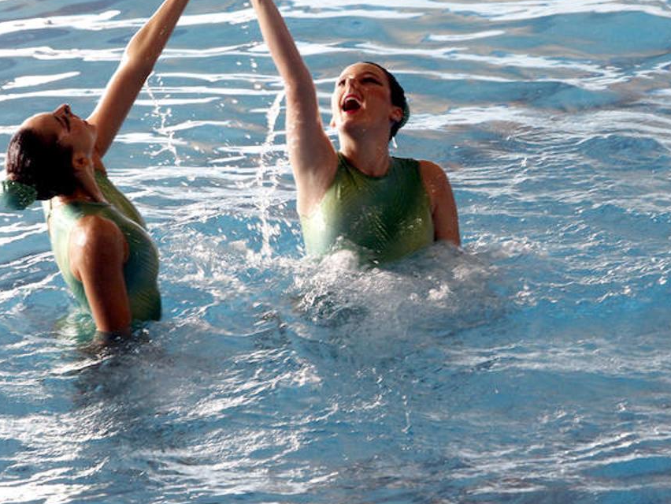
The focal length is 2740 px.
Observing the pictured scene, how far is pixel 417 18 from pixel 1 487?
10.7m

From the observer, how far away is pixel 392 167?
37.2ft

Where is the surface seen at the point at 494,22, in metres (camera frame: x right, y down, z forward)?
(1.09, -1.57, 18.80)

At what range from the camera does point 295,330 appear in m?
10.5

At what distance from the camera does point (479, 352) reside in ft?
32.7

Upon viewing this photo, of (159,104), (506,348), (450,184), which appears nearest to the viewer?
(506,348)

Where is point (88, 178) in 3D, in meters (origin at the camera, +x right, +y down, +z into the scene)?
(-0.86, -0.26, 9.58)

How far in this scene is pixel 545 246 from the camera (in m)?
12.0

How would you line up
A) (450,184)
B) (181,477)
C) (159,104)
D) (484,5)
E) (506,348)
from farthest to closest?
(484,5), (159,104), (450,184), (506,348), (181,477)

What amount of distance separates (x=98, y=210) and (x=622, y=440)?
2.10 meters

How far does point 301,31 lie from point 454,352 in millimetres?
8744

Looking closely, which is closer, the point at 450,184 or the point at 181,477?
the point at 181,477

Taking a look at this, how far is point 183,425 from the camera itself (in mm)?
9110

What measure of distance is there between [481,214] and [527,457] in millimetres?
4571

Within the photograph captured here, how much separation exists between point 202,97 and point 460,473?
8.35 m

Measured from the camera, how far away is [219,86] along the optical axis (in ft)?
55.0

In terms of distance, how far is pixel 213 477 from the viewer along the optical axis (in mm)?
8508

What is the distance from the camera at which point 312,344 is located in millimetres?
10203

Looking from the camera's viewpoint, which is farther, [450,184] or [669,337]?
[450,184]

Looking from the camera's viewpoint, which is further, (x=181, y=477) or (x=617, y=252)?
(x=617, y=252)

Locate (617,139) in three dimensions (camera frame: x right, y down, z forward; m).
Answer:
(1.49, -0.60, 14.53)

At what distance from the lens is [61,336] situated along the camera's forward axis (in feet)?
34.0

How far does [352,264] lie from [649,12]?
835cm
